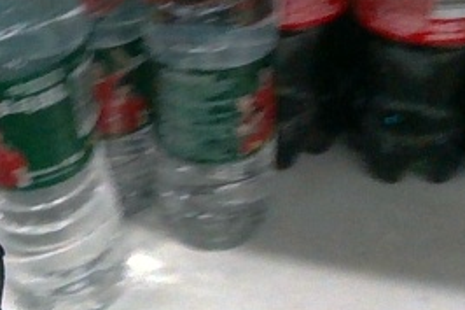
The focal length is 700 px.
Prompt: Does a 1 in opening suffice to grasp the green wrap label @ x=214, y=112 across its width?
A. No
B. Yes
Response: A

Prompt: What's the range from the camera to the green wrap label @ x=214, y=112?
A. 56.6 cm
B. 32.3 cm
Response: B

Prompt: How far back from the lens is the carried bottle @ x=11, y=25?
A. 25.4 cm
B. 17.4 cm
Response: A

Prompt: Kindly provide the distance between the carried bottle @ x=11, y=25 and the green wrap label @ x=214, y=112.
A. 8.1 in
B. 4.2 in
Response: B

